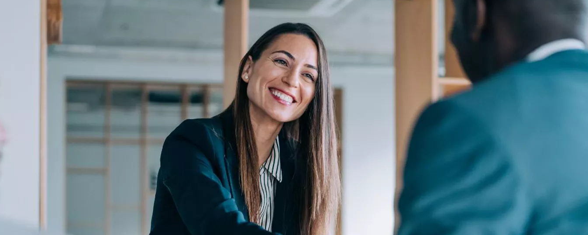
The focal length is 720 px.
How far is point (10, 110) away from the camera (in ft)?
8.85

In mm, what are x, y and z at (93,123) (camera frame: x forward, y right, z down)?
(10826, -3008, 95)

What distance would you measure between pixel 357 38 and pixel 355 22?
3.02 feet

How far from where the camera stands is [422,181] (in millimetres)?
641

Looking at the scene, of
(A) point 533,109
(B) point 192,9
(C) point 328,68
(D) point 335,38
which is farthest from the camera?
(D) point 335,38

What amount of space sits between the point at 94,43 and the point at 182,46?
104cm

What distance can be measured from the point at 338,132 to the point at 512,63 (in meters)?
1.18

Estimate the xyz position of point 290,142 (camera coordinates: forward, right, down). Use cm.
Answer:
(169, -1, 6)

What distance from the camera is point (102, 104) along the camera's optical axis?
10.8m

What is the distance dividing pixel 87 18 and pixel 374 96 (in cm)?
465

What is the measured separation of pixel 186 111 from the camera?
10.8m

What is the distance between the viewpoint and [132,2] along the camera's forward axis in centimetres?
665

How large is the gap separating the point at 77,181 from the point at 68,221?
0.61 m

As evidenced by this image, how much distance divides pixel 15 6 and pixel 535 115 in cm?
253

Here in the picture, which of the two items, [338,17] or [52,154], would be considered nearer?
[338,17]

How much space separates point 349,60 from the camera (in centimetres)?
972

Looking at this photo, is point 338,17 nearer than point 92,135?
Yes

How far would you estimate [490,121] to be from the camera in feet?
2.08

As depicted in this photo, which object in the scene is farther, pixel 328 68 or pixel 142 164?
pixel 142 164

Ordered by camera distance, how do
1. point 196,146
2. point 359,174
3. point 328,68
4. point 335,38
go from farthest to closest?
1. point 359,174
2. point 335,38
3. point 328,68
4. point 196,146

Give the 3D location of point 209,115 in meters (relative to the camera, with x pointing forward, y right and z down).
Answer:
(11.05, -1.29, -0.03)

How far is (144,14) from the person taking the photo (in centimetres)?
721

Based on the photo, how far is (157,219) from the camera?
1505mm
